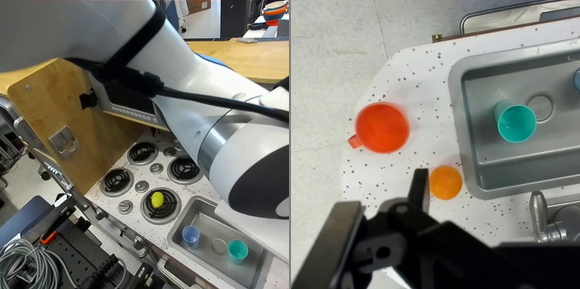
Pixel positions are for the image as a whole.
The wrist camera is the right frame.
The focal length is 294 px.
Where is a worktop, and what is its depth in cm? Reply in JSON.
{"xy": [428, 76], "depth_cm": 34.7}
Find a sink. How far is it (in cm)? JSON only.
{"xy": [572, 129], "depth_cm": 42.6}
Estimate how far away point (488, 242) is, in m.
0.401
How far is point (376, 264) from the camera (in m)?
0.096
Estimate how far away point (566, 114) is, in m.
0.420
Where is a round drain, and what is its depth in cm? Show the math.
Position in the image: (540, 107)
Edge pixels: (535, 96), (548, 117)
Size in pixels = sqrt((548 - 535)^2 + (117 - 96)^2) = 25 px
True size: about 3.6 cm
Distance = focal length * true size / size in pixels = 294 * 3.6 / 25 = 42.3 cm
